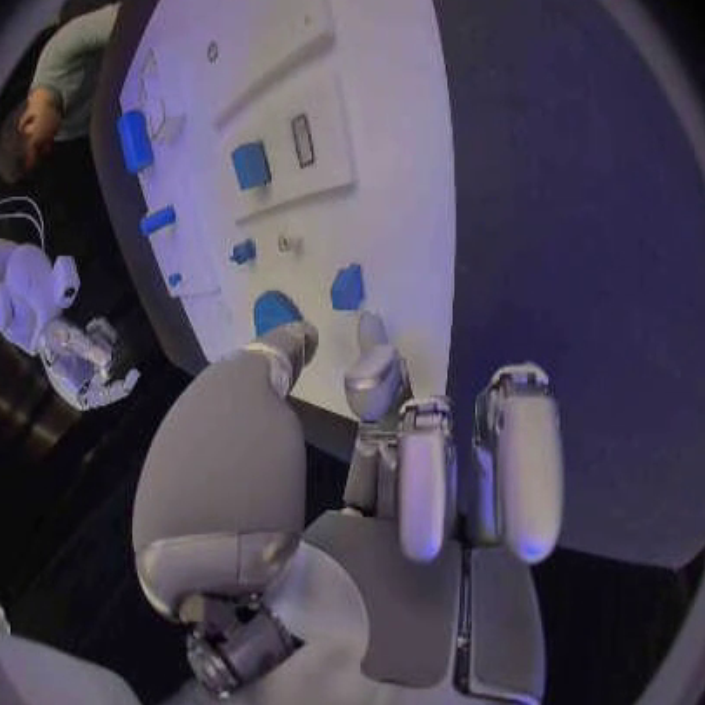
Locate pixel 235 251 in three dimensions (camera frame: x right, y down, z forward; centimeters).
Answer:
(-9.5, -6.8, 17.4)

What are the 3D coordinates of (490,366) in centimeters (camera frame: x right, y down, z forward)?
(8.7, 0.6, 13.6)

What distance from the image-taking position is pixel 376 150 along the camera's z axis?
108 millimetres

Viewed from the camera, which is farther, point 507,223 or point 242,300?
point 242,300

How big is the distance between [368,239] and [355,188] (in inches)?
0.98

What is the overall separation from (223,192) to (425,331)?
7.08 inches

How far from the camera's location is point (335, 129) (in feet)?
0.349

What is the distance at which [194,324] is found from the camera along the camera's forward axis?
334 millimetres

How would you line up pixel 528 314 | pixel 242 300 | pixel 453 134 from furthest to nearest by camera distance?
pixel 242 300 → pixel 528 314 → pixel 453 134

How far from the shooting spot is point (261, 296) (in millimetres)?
196

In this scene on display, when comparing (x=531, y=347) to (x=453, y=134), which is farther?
(x=531, y=347)

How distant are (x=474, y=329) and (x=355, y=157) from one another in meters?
0.103

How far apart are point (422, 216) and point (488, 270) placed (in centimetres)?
4.1

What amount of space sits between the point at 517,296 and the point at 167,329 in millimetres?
601

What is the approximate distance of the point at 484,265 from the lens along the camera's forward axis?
0.112 meters

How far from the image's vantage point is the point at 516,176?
3.31 inches

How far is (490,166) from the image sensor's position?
88 mm

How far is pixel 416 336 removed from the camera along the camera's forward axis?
155mm

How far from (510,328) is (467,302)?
0.094ft

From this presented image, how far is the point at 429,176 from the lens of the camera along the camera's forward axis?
0.340 feet

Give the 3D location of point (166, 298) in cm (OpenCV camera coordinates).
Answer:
(-34.5, -8.9, 35.4)

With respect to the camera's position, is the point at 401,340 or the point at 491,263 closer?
the point at 491,263

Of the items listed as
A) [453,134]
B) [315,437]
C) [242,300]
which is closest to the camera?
[453,134]
